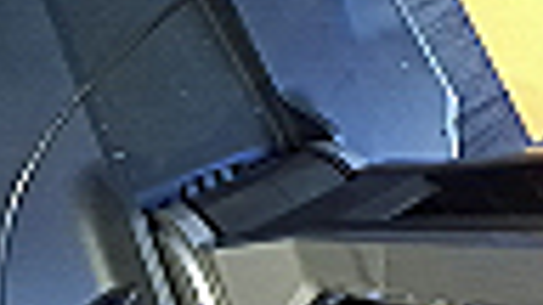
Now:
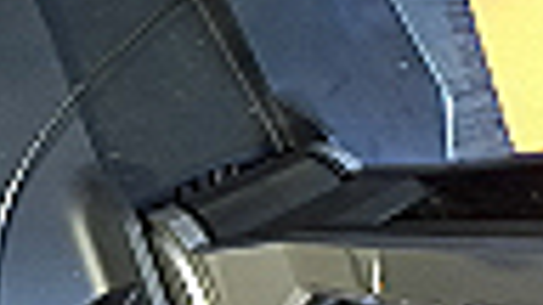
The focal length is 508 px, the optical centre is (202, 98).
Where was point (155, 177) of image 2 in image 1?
[160, 176]
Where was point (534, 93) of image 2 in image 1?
out of view
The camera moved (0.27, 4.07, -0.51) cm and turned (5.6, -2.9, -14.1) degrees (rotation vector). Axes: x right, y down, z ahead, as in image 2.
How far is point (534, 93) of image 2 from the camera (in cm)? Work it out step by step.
Same point in image 1: out of view, so can't triangulate
Depth ≈ 119.9 cm
